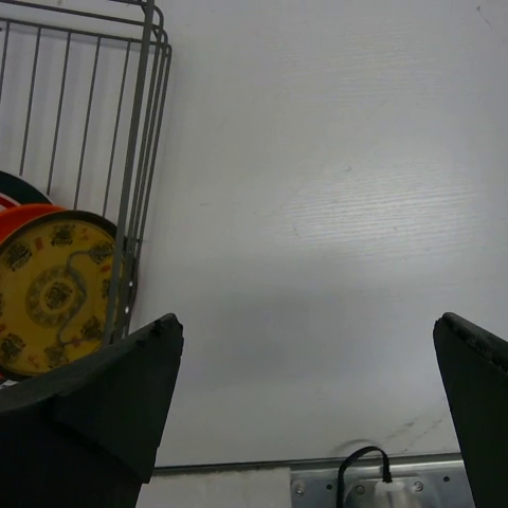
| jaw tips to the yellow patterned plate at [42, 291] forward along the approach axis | 13 centimeters |
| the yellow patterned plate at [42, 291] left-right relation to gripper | left |
